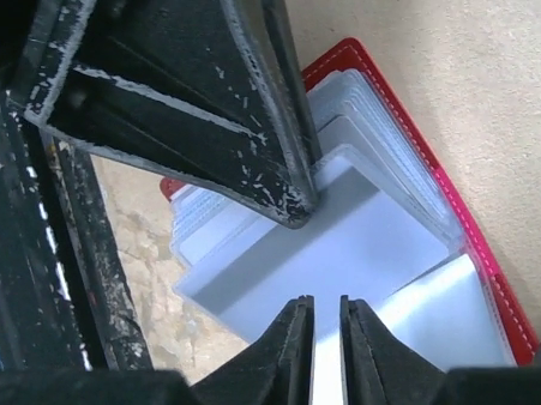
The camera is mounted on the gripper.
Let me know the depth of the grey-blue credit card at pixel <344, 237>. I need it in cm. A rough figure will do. The grey-blue credit card at pixel <344, 237> sits about 17 cm away.
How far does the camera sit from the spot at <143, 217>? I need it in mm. 251 mm, roughly.
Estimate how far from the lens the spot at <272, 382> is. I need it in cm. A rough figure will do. 8 cm from the camera.
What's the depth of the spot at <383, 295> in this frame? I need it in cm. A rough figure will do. It's about 18 cm away.
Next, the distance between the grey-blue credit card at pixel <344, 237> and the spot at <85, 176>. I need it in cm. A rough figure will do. The distance is about 15 cm.
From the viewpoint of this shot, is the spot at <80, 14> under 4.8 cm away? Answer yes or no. No
